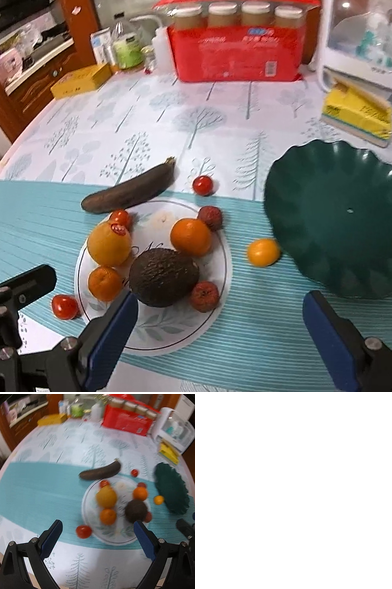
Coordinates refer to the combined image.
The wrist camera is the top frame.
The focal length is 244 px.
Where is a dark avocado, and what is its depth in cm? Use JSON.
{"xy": [164, 277], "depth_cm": 21.4}
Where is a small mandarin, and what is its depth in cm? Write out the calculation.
Pixel: (263, 252)
Edges: (247, 257), (280, 248)
Size in pixels = √((280 - 247)² + (257 - 248)²) = 34 px
Real size ≈ 3.6 cm
Distance from the camera = focal length × real size / size in pixels = 244 × 3.6 / 34 = 25.8 cm
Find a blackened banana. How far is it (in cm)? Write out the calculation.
Pixel: (129, 194)
Edges: (127, 180), (138, 205)
Size in pixels = √((138 - 127)² + (205 - 180)²) = 27 px
Real size ≈ 3.6 cm
Distance from the camera = focal length × real size / size in pixels = 244 × 3.6 / 27 = 32.5 cm
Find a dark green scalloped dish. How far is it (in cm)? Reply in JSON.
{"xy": [347, 219], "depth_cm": 28.4}
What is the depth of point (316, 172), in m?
0.324
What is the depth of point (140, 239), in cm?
29.5
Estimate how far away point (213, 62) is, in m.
0.434
